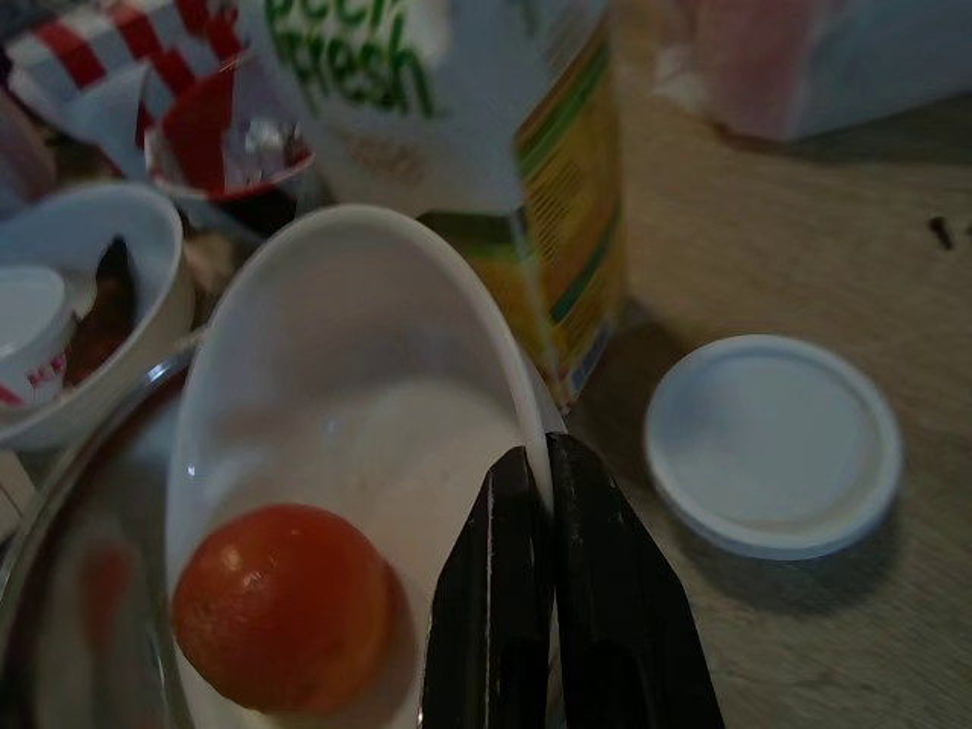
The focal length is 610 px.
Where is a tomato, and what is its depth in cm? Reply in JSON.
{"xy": [283, 608], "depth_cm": 13.8}
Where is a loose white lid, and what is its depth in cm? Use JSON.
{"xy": [773, 445], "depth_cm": 18.5}
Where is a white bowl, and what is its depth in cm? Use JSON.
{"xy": [336, 348], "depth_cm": 16.9}
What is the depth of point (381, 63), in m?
0.137
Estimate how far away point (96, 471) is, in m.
0.206
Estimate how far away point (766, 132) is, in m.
0.273
